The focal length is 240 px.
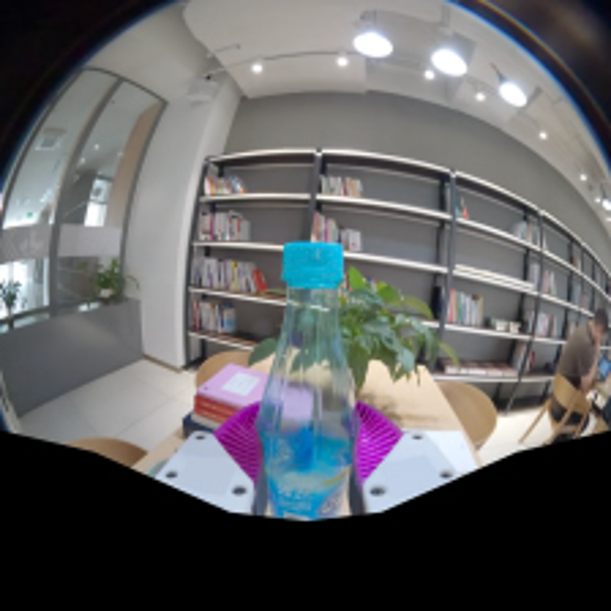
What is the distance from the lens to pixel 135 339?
1945 mm

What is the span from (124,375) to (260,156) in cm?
235.7

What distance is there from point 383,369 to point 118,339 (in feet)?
7.359

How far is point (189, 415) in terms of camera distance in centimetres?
38.3

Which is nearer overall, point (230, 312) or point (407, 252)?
point (407, 252)

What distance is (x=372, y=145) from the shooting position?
1.791m

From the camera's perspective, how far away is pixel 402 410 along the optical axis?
58.3cm

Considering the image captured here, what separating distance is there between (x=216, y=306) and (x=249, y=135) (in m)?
1.838

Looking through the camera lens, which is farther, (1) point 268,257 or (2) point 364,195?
(1) point 268,257

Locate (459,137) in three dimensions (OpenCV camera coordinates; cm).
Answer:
(157.9, -172.1, 155.9)

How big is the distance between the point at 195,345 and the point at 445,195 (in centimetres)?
280.3

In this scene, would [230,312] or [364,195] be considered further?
[230,312]

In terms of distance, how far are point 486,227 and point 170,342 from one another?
2.947 meters

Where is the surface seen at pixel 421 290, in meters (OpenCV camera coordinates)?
(0.980, -0.122, 1.868)

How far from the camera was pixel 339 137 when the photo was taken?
6.035 ft

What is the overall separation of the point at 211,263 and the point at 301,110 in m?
1.849

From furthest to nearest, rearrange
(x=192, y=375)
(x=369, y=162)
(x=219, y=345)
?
1. (x=219, y=345)
2. (x=192, y=375)
3. (x=369, y=162)

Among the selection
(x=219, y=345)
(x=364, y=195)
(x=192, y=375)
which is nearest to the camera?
(x=364, y=195)

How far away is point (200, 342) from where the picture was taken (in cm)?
233.1

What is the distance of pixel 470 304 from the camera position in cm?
162.1

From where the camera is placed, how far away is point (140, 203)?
6.201 ft

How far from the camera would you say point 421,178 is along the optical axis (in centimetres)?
173.2

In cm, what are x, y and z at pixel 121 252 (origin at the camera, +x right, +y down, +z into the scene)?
(-203.7, -57.8, 197.4)
